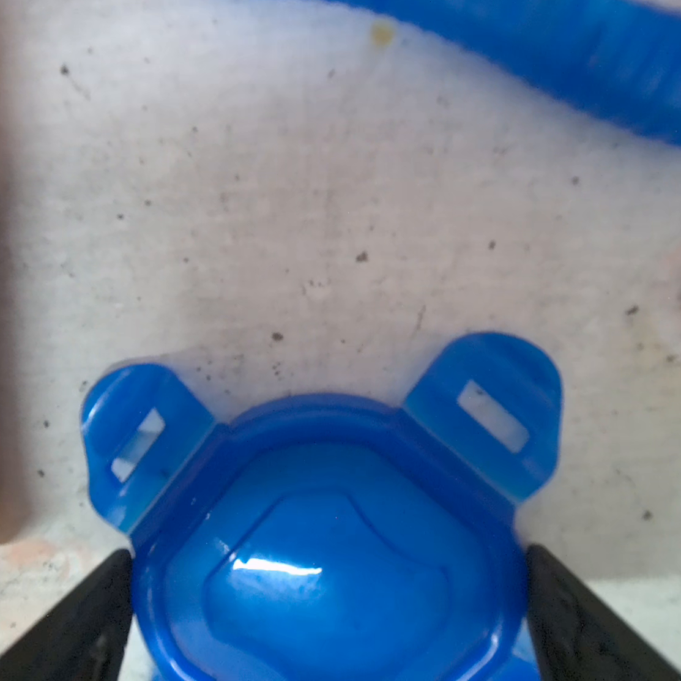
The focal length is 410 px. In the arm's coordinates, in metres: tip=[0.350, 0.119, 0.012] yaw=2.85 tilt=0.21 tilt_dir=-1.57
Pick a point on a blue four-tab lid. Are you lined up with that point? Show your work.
Blue four-tab lid: at (320, 506)
Where the gripper would land: (327, 565)
Error right in the picture ≈ -0.001 m
Error up in the picture ≈ 0.022 m
Picture right, in the arm's axes = (cos(yaw), sin(yaw)) = (cos(2.85), sin(2.85)) = (-0.958, 0.287)
Picture up, in the arm's axes = (-sin(yaw), cos(yaw)) = (-0.287, -0.958)
Move = error right × picture right + error up × picture up = -0.001 × (-0.958, 0.287) + 0.022 × (-0.287, -0.958) = (-0.005, -0.021) m
New position = tip + move = (0.350, 0.119) + (-0.005, -0.021) = (0.345, 0.098) m
Length of the move = √((-0.005)² + (-0.021)²) = 0.022 m
Lined up (within 0.02 m)? 0.022 ≥ 0.02, so no
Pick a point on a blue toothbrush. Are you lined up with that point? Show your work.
Blue toothbrush: at (543, 48)
Where the gripper would land: (327, 565)
Error right in the picture ≈ 0.033 m
Error up in the picture ≈ 0.096 m
Picture right, in the arm's axes = (cos(yaw), sin(yaw)) = (cos(2.85), sin(2.85)) = (-0.958, 0.287)
Picture up, in the arm's axes = (-sin(yaw), cos(yaw)) = (-0.287, -0.958)
Move = error right × picture right + error up × picture up = 0.033 × (-0.958, 0.287) + 0.096 × (-0.287, -0.958) = (-0.059, -0.082) m
New position = tip + move = (0.350, 0.119) + (-0.059, -0.082) = (0.291, 0.037) m
Length of the move = √((-0.059)² + (-0.082)²) = 0.101 m
Lined up (within 0.02 m)? 0.101 ≥ 0.02, so no
